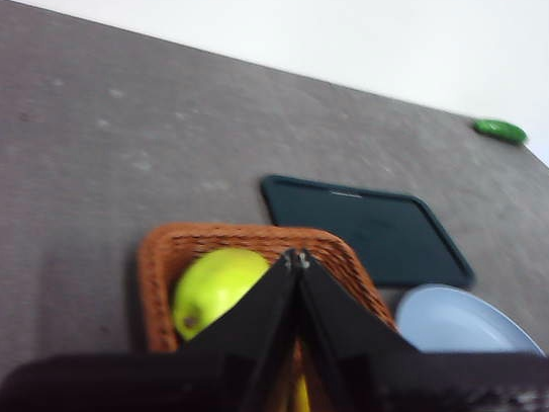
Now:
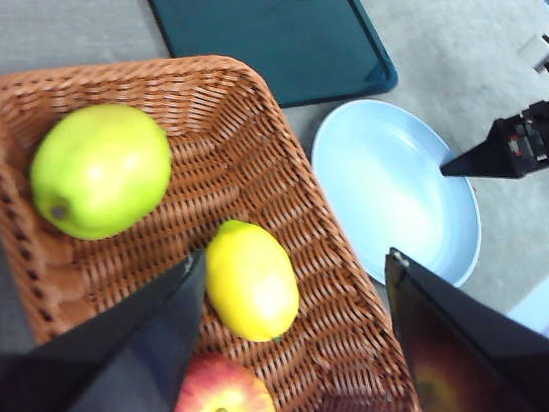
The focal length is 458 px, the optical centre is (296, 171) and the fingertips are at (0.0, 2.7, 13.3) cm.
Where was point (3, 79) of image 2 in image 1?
[170, 225]
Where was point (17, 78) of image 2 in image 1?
[179, 226]
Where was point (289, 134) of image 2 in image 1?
[376, 295]
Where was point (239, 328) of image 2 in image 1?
out of view
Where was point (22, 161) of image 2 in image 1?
[168, 283]
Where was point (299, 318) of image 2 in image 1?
out of view
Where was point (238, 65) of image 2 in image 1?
[333, 238]
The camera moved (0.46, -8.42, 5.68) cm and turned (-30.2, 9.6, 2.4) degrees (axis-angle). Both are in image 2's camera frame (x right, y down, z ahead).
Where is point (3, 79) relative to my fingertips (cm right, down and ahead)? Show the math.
Match in image 1: (170, 225)
Lens distortion: small
Without the rotation = (170, 225) rotated by (30.2, -9.6, -2.4) degrees = (64, -25)
Parallax in y = -25 - 79 = -104 px
Pixels from centre = -25 - 171 = -196 px
Depth = (focal length * move down - pixels from centre * move ahead) / parallax = (458 * (-8.42) - (-196) * 5.68) / (-104) = (-3856.36 - (-1113.28)) / (-104) = -2743.08 / (-104) = 26.4 cm
Right of the camera = (x - centre x) * depth / focal length = (3 - 296) * 26.4 / 458 = -16.9 cm
Down from the camera = (y - centre y) * depth / focal length = (79 - 171) * 26.4 / 458 = -5.3 cm
From the fingertips = (right, down, depth) - fingertips = (-16.9, -5.3, 26.4) - (0.0, 2.7, 13.3) = (-16.9, -8.0, 13.1) cm
Between the fingers? no
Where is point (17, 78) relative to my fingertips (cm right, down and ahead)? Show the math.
Match in image 1: (179, 226)
Lens distortion: small
Without the rotation = (179, 226) rotated by (30.2, -9.6, -2.4) degrees = (75, -24)
Parallax in y = -24 - 78 = -102 px
Pixels from centre = -24 - 171 = -195 px
Depth = (focal length * move down - pixels from centre * move ahead) / parallax = (458 * (-8.42) - (-195) * 5.68) / (-102) = (-3856.36 - (-1107.6)) / (-102) = -2748.76 / (-102) = 26.9 cm
Right of the camera = (x - centre x) * depth / focal length = (17 - 296) * 26.9 / 458 = -16.4 cm
Down from the camera = (y - centre y) * depth / focal length = (78 - 171) * 26.9 / 458 = -5.5 cm
From the fingertips = (right, down, depth) - fingertips = (-16.4, -5.5, 26.9) - (0.0, 2.7, 13.3) = (-16.4, -8.2, 13.6) cm
Between the fingers? no
